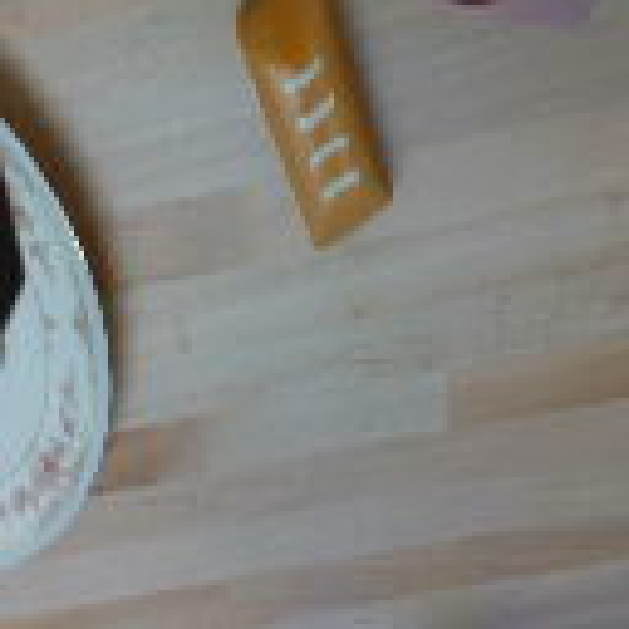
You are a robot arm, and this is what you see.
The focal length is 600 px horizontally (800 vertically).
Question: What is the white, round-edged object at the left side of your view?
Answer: It is a plate, only partly in view.

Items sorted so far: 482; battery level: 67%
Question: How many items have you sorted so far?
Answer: I have sorted 482 items so far.

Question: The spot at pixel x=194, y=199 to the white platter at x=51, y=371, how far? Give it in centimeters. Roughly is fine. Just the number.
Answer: 13

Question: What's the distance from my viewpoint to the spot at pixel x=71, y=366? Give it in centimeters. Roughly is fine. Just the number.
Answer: 37

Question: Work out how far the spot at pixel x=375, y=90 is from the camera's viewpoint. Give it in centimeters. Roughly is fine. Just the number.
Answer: 32

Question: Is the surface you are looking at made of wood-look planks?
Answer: Yes, it is.

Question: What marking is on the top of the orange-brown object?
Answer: It has a row of four short, pale stripes.

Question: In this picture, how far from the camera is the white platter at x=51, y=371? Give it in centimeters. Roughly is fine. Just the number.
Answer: 38

